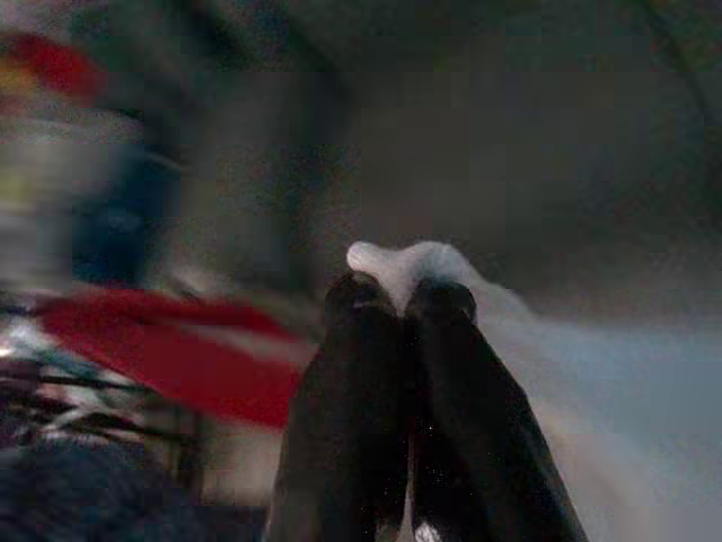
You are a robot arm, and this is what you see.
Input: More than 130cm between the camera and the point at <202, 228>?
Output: no
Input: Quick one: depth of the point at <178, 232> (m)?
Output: The camera is 0.771m from the point at <178, 232>.
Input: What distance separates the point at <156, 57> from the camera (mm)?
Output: That's 957mm.
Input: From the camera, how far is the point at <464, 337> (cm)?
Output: That's 7.1cm.
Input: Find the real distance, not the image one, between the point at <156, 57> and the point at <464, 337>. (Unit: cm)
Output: It comes to 109.5cm.
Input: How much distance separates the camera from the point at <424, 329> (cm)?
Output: Looks like 7.4cm.
